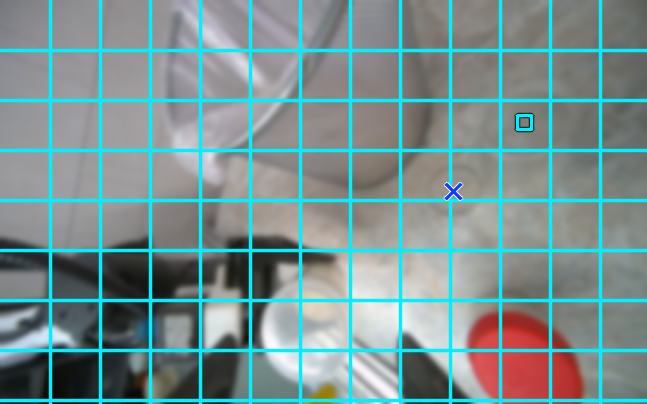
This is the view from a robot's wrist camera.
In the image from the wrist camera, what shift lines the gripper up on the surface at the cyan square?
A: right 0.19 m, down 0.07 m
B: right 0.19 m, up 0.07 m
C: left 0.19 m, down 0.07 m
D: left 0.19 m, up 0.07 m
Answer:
B
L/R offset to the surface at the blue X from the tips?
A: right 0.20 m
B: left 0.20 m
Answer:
A
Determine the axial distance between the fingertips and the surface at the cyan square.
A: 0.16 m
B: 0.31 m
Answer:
A
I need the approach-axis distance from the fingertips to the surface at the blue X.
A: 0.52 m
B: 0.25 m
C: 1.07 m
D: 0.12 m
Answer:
B
